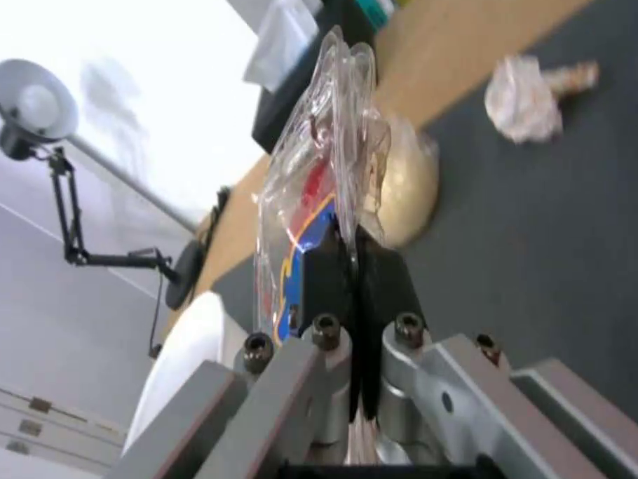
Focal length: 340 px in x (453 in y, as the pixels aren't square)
If you stretched a string from the spot at (608,20) straight to the spot at (137,459), how long would it be?
14.5 in.

I'm trying to figure out if the spot at (292,267) or the spot at (137,459) is closer to the camera. Which?
The spot at (137,459).

Quick sanity check: the spot at (615,143) more than 20 in out from the camera?
No.

